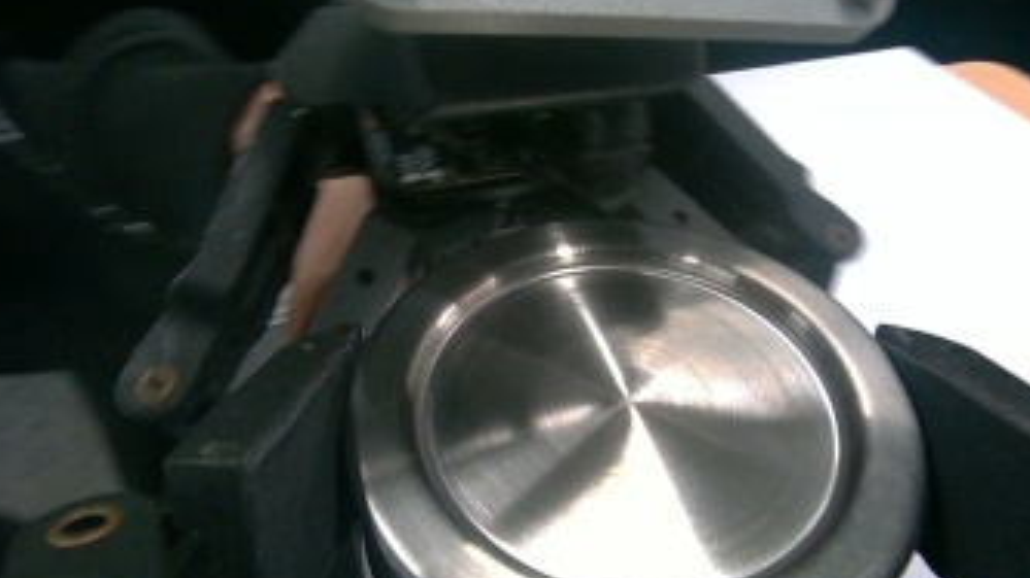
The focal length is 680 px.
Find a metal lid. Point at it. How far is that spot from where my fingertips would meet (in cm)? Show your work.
Where the fingertips would meet: pixel (608, 366), depth ~ 11.2 cm
Metal lid: pixel (641, 449), depth ~ 7.4 cm
Forward = object depth - fingertip depth = 7.4 - 11.2 = -3.8 cm
Right of the fingertips ~ 0.1 cm
Down from the fingertips ~ 0.7 cm
Total distance = sqrt(forward**2 + right**2 + down**2) = sqrt((-3.8)**2 + 0.1**2 + 0.7**2) = 3.9 cm
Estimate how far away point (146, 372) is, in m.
0.097
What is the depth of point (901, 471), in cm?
7.3
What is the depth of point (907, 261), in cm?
36.5
